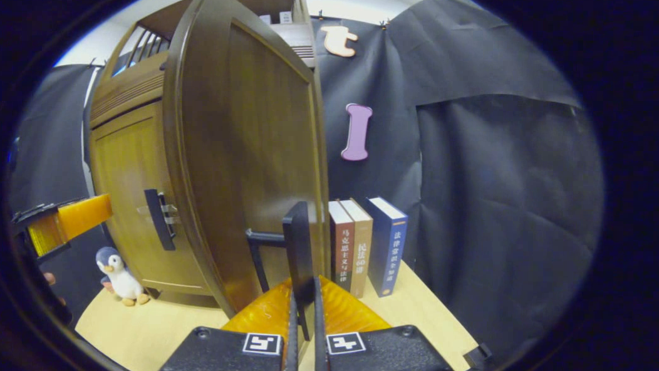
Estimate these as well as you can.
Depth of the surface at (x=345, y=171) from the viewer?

1088 millimetres.

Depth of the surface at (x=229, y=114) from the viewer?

118 millimetres.

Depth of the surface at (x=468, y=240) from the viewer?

698 millimetres.

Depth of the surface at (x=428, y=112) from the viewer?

890 millimetres.

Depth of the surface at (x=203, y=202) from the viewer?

99 millimetres.

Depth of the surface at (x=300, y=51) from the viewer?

304 millimetres.

